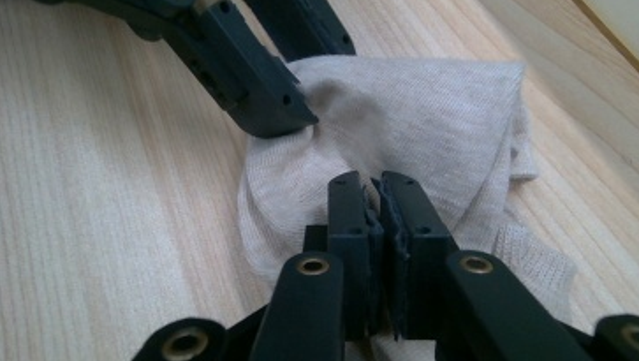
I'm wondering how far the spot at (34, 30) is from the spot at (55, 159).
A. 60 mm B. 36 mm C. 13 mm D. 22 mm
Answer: A
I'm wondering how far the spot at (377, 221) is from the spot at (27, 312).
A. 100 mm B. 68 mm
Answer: A
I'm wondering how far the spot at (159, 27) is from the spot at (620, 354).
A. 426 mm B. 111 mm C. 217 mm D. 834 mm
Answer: B
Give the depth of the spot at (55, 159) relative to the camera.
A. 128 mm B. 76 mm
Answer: A
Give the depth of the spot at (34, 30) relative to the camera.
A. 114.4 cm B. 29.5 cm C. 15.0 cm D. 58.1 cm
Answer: C
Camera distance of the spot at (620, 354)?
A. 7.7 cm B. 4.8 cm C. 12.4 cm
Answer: B
